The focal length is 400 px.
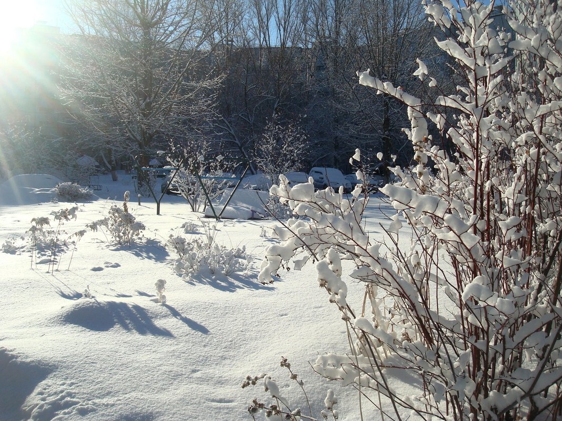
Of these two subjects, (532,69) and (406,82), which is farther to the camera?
(406,82)

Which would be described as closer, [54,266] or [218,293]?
[218,293]

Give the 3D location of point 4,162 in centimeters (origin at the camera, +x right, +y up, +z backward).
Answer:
(-1041, 182, -1509)

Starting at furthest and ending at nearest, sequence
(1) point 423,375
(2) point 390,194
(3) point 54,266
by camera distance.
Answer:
(3) point 54,266
(1) point 423,375
(2) point 390,194

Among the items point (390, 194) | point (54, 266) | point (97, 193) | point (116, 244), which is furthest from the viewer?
point (97, 193)

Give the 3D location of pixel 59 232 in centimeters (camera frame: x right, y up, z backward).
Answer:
(-240, -24, -434)

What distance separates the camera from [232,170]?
11.5 metres

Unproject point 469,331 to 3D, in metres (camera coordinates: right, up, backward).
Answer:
(0.58, -0.37, -1.24)

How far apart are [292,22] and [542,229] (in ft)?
80.4

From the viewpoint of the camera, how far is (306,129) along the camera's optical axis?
67.8 ft

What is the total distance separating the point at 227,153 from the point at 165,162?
3555mm

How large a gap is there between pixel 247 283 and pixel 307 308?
0.77 metres

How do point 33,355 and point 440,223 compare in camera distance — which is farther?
point 33,355

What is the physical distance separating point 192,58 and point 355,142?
8.42m

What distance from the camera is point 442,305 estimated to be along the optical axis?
2.40 meters

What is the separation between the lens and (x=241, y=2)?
1922 centimetres

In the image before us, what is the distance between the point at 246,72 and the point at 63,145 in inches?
410

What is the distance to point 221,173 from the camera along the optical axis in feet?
28.7

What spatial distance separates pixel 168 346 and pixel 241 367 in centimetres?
41

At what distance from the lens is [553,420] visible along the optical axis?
1179mm

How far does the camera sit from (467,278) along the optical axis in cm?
147

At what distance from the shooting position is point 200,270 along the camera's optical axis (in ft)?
11.2

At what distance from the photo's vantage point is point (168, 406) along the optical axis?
1497 mm
